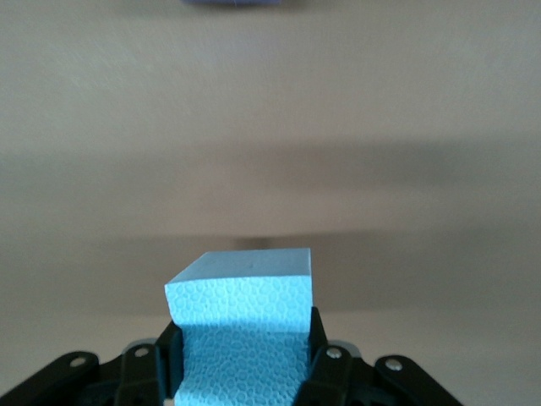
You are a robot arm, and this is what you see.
Query: What's the as-the-crow-flies distance from point (210, 389) to the blue block at (245, 326)? Use mm. Answer "not visible" if you can't see it.
Result: 28 mm
